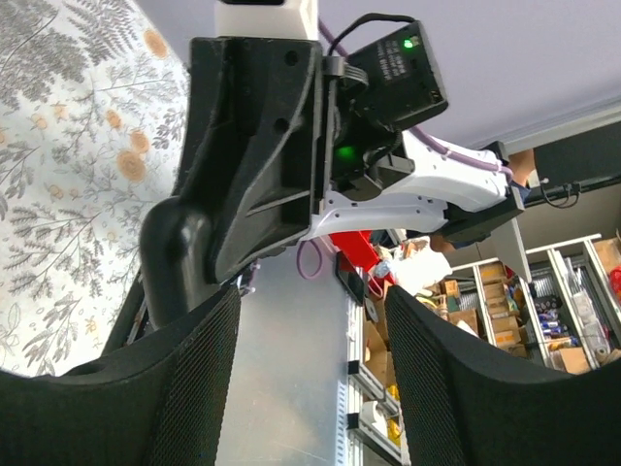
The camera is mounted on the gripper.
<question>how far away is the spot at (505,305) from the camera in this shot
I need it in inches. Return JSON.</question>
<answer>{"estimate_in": 153.9}</answer>
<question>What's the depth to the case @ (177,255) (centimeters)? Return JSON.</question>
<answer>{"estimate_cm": 16.2}</answer>
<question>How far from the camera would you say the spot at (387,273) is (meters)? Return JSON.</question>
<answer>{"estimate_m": 3.635}</answer>
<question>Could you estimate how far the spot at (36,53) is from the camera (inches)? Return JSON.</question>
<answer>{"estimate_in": 16.4}</answer>
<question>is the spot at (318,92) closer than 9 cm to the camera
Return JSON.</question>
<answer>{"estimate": false}</answer>
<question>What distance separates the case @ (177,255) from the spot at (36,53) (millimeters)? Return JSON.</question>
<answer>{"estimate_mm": 384}</answer>
